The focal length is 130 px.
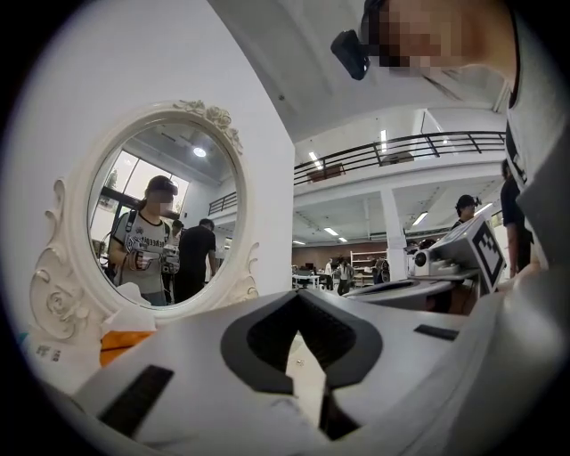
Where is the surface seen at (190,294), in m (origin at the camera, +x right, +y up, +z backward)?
(-0.270, -0.182, -0.283)

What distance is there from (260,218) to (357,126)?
9.047 ft

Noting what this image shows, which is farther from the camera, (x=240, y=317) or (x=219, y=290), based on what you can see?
(x=219, y=290)

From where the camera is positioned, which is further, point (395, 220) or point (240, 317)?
point (395, 220)

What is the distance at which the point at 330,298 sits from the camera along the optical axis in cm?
8.5

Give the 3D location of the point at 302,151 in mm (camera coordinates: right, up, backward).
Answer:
(232, 1651, -2751)

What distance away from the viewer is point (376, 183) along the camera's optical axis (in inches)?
88.65

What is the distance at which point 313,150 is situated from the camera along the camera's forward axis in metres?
2.727

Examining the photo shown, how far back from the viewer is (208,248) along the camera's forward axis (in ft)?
1.210

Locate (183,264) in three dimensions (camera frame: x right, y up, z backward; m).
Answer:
(-0.292, -0.105, -0.294)

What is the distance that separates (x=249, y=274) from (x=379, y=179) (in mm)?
2760

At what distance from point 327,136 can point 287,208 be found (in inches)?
94.85

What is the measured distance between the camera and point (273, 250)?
2.135ft

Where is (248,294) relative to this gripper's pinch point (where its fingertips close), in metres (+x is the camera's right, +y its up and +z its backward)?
(-0.163, -0.194, -0.332)

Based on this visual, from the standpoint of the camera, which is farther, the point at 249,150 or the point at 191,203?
the point at 249,150

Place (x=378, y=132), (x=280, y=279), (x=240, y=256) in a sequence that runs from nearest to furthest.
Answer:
1. (x=240, y=256)
2. (x=280, y=279)
3. (x=378, y=132)

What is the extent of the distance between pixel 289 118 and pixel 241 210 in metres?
2.344

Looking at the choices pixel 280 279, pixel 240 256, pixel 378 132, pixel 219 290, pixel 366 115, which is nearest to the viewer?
pixel 219 290

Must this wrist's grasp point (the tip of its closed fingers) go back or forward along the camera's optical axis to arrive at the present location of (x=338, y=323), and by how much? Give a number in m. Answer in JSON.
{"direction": "back", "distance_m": 0.050}

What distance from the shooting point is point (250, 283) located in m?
0.455

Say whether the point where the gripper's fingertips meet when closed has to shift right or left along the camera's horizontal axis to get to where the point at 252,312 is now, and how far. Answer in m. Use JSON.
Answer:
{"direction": "left", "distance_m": 0.032}

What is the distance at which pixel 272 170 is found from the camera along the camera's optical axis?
71.5 cm

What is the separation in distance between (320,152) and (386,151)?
4.654 ft

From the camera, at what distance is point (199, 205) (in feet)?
1.191

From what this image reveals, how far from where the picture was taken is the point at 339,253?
4.497 metres

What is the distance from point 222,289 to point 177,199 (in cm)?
28.6

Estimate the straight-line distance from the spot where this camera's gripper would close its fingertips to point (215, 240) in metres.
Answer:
0.377
